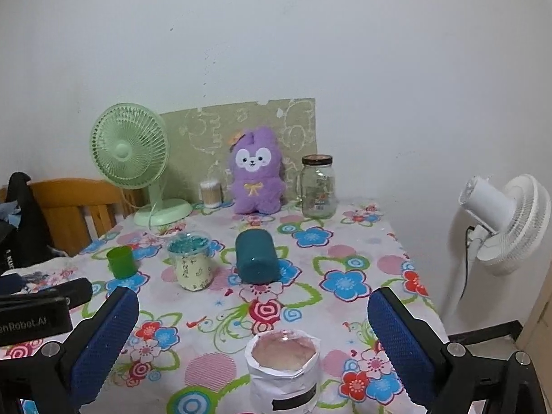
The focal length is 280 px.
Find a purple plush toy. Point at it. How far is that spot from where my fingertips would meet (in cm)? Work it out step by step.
Where the fingertips would meet: pixel (255, 287), depth ≈ 12.9 cm
Purple plush toy: pixel (255, 162), depth ≈ 69.2 cm
Ahead = object depth - fingertip depth = 69.2 - 12.9 = 56.3 cm
Right of the fingertips ≈ 0.5 cm
Down from the fingertips ≈ -15.9 cm
Distance = √(ahead² + right² + down²) = √(56.3² + 0.5² + (-15.9)²) = 58.5 cm
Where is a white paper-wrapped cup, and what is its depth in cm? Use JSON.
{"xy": [285, 392], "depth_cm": 18.9}
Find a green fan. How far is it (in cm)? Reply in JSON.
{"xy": [130, 146], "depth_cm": 59.5}
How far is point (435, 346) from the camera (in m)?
0.065
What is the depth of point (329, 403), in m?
0.216
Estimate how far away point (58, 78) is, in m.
0.786
